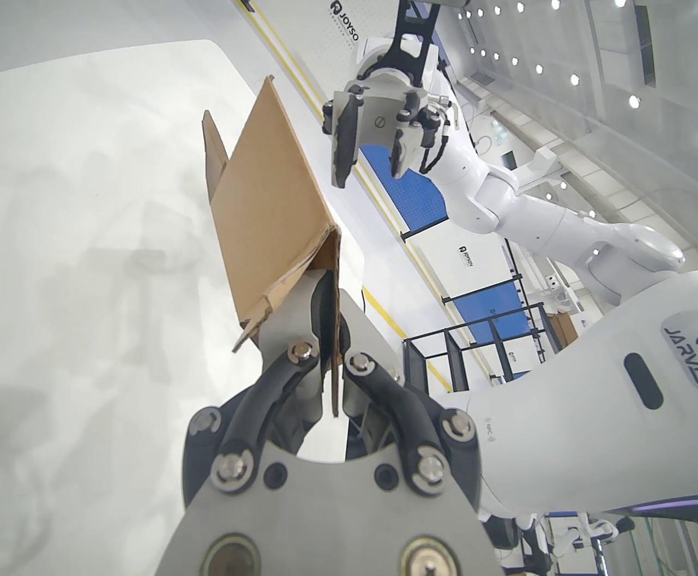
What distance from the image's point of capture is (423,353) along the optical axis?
260.4 cm

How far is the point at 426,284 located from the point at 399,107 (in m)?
3.709

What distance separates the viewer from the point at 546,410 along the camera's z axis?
14.70 inches

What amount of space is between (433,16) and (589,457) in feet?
1.694

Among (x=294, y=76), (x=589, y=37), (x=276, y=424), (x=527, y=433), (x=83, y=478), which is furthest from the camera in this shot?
(x=589, y=37)

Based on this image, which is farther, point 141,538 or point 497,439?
point 497,439

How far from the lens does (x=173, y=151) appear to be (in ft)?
1.065

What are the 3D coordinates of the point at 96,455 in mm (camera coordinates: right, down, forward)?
(-172, 118, 175)

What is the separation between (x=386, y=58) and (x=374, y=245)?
2.421 m

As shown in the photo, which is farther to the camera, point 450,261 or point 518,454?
point 450,261

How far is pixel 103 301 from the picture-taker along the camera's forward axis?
0.215 meters

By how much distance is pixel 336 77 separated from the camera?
7.867 feet

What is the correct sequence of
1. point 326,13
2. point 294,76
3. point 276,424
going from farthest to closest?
1. point 294,76
2. point 326,13
3. point 276,424

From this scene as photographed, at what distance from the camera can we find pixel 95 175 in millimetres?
239

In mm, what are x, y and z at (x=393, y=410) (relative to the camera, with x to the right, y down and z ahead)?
(16, 32, 71)

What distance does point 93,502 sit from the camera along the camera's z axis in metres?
0.162

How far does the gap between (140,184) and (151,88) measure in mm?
163

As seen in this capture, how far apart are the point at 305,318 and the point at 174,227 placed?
274 mm

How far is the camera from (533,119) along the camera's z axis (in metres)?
4.690

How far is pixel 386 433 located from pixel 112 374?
235 mm

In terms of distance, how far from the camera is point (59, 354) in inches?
7.01

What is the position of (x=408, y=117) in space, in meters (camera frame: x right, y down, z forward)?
(0.052, -0.123, 0.179)

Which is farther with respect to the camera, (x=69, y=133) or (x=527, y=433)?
(x=527, y=433)
